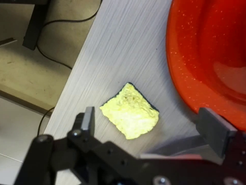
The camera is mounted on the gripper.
Question: How far back from the lens is the small yellow-green sponge near [130, 113]?
Answer: 239 mm.

Question: Which of these two is further from the camera: the spot at pixel [111, 89], the spot at pixel [32, 114]?
Answer: The spot at pixel [32, 114].

Question: What's the 3D distance the spot at pixel [32, 114] to the small yellow-green sponge near [130, 113]?
Answer: 1093 mm.

Question: Distance between the spot at pixel [131, 27] and the spot at pixel [143, 57] please
Answer: 37 mm.

